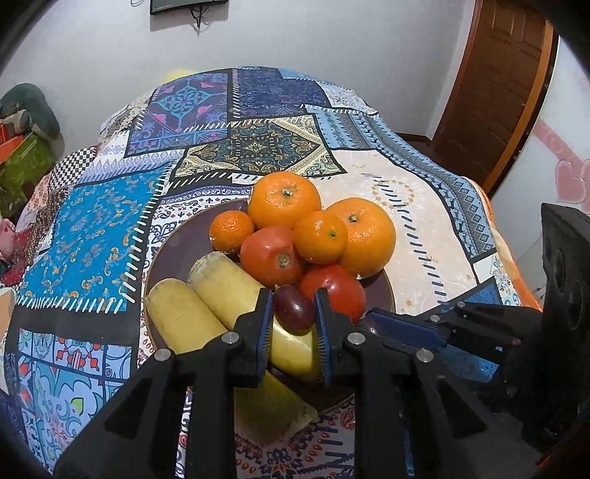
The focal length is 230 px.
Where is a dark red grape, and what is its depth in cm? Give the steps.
Location: (293, 307)
Opposite edges: (274, 292), (311, 328)
Apparent size = sqrt((311 - 274)**2 + (328 - 292)**2) = 52 px
Physical size ~ 2.8 cm
Depth = focal length * physical size / apparent size = 230 * 2.8 / 52 = 12.4 cm
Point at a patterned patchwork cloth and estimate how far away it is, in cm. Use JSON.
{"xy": [110, 221], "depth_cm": 19.4}
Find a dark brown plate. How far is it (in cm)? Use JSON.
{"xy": [177, 243], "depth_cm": 16.8}
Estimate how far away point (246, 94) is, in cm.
39.2
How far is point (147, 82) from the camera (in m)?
0.801
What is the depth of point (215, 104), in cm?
37.1
